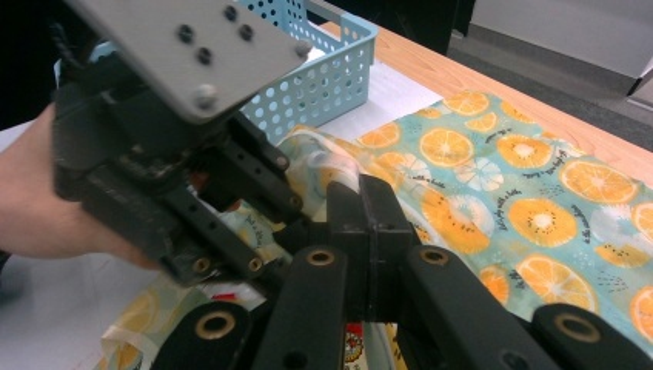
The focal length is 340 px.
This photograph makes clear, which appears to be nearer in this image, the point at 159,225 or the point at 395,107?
the point at 159,225

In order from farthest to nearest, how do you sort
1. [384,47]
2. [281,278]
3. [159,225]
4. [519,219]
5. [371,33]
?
1. [384,47]
2. [371,33]
3. [519,219]
4. [281,278]
5. [159,225]

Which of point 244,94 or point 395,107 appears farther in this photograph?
point 395,107

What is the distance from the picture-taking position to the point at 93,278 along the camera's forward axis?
0.274 metres

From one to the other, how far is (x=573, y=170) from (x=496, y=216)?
8.9cm

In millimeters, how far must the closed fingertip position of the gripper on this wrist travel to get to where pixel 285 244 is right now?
68

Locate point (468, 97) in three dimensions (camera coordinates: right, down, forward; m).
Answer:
(0.158, -0.096, 0.368)

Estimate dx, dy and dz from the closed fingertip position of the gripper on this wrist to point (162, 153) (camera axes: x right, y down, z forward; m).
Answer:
(-0.069, -0.018, 0.010)

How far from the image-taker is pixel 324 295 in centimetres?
6.0

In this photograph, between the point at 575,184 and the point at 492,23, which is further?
the point at 492,23

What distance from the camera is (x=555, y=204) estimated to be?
0.272 m

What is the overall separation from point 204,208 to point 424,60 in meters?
0.442

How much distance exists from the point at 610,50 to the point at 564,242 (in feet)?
5.064

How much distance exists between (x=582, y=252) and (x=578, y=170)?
84 mm

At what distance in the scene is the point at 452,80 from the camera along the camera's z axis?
1.454 ft

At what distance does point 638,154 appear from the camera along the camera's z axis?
0.330m

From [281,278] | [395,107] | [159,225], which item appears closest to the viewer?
[159,225]

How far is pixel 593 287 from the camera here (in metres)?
0.227

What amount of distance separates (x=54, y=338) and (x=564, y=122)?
516 millimetres

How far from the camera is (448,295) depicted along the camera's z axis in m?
0.060

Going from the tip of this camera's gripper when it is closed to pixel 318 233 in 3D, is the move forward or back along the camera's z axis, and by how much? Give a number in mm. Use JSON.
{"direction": "back", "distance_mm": 23}

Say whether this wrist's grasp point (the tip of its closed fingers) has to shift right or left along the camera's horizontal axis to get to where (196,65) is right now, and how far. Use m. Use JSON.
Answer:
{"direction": "left", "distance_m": 0.045}

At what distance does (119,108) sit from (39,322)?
0.789 feet

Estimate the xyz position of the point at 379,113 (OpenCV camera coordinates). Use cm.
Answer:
(6.2, -8.2, 38.4)

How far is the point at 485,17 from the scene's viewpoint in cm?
167.0

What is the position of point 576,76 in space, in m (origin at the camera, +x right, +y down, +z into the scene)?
(1.093, -0.472, 1.446)

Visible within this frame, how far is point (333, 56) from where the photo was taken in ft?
1.041
